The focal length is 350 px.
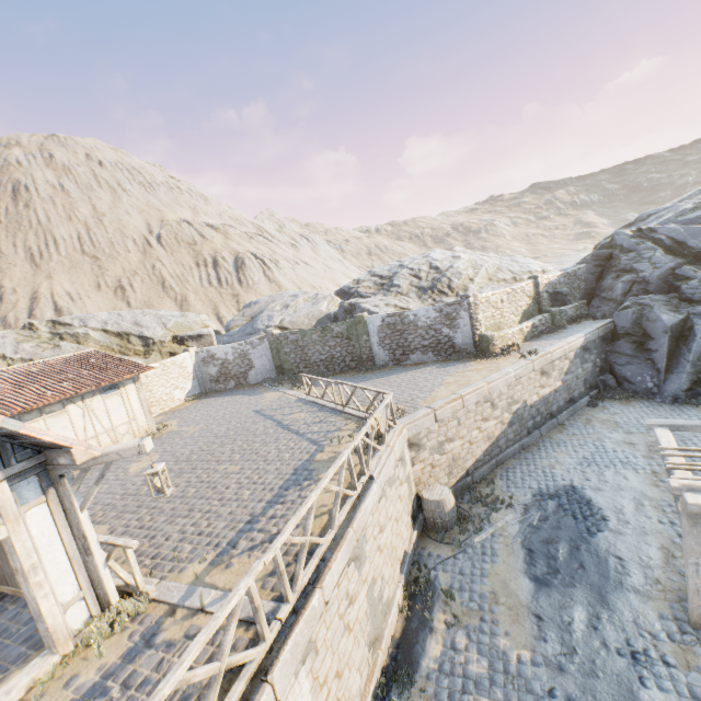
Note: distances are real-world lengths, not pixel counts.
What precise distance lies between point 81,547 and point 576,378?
19243 mm

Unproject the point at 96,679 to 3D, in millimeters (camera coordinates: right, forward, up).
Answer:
(-3606, 4984, -4681)

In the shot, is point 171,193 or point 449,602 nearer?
point 449,602

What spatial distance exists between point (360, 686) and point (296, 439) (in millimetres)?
6771

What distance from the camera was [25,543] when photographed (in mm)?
5223

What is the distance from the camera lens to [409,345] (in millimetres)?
19422

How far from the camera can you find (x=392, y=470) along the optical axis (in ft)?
32.4

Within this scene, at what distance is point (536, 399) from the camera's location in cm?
1527

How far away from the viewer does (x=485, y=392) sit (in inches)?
525

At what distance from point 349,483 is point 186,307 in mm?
42488

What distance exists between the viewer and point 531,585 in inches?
337

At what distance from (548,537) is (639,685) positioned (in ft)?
12.3

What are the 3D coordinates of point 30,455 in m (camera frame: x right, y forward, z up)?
(-4.88, 5.34, -1.59)

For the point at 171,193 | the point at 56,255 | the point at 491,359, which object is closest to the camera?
the point at 491,359

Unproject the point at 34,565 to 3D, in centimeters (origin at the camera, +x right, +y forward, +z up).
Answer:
(-476, 528, -324)

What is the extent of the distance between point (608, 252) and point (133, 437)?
27.5 m

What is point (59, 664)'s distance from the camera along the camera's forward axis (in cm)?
536

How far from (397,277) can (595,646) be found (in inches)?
940

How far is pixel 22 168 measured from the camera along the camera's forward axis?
5891 cm

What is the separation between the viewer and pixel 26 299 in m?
40.7

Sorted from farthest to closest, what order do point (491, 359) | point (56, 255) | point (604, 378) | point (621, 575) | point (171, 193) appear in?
1. point (171, 193)
2. point (56, 255)
3. point (604, 378)
4. point (491, 359)
5. point (621, 575)

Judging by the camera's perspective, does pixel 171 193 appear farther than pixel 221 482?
Yes

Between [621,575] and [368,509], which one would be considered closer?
[368,509]
